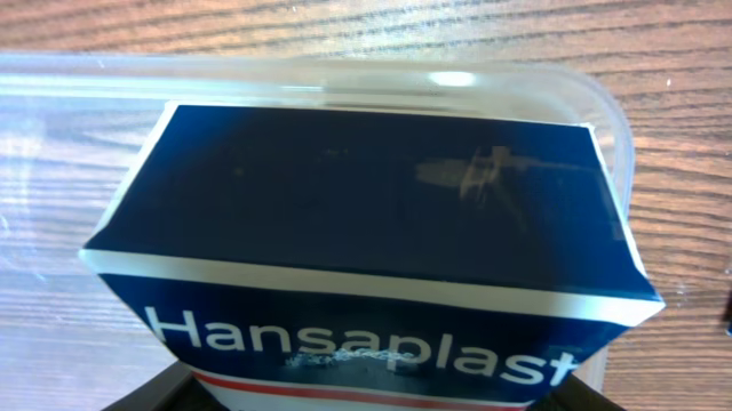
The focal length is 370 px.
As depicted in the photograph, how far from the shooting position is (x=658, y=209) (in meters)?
0.170

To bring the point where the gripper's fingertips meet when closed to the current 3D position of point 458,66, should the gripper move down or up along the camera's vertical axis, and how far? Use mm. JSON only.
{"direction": "up", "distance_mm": 95}

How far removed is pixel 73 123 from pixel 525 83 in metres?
0.211

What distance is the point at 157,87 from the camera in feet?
0.560

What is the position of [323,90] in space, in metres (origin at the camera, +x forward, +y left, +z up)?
(0.167, 0.018, 0.051)

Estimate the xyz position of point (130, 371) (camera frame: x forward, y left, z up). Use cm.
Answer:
(20.5, 12.9, -9.4)

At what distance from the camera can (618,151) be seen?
0.542ft

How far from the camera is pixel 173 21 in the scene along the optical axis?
164 mm

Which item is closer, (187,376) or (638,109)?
(187,376)

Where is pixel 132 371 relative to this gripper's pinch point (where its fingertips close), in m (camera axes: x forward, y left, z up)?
(0.110, 0.128, -0.059)

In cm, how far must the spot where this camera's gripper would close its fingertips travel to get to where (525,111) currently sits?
12.6

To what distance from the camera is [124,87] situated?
17.2 centimetres

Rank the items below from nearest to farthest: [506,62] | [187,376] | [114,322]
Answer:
[187,376] < [506,62] < [114,322]

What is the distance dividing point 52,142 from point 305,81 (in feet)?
0.422

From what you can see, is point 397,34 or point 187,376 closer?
point 187,376

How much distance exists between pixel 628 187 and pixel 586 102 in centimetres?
4.5

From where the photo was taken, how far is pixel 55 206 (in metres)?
0.186

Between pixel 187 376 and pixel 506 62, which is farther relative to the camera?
pixel 506 62

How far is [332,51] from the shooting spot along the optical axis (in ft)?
0.535

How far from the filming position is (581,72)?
0.159 meters

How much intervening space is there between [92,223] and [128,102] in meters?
0.066

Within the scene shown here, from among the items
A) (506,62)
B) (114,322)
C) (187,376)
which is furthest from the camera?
(114,322)

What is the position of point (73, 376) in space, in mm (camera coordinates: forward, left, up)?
(208, 164, -98)

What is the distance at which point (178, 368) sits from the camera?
6.7cm

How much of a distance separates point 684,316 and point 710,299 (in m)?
0.014

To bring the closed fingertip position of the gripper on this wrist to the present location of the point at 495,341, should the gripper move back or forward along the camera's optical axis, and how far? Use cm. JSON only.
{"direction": "back", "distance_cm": 4.7}

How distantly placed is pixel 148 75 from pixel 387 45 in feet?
0.362
